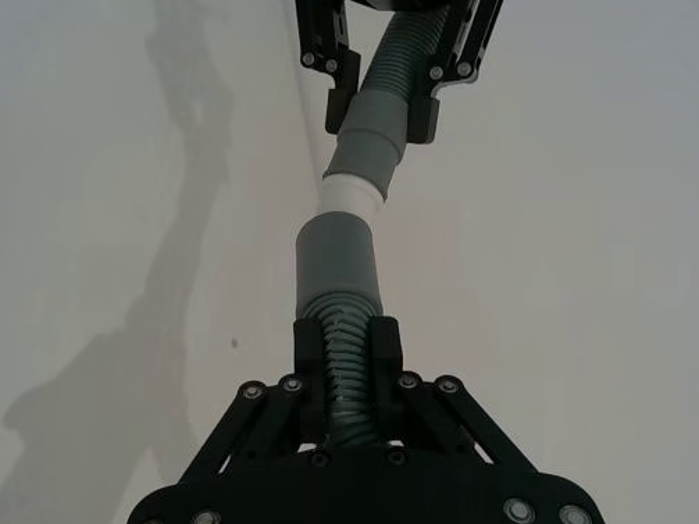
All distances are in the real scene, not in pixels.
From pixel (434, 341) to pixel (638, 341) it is 6.2 inches.
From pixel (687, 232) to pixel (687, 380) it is 4.7 inches.
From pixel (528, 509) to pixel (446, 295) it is 14.5 inches.
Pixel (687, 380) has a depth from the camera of 17.2 inches.
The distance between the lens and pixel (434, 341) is 18.4 inches.
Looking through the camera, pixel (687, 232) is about 17.9 inches away.
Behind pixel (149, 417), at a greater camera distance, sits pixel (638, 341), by 8.1 inches.
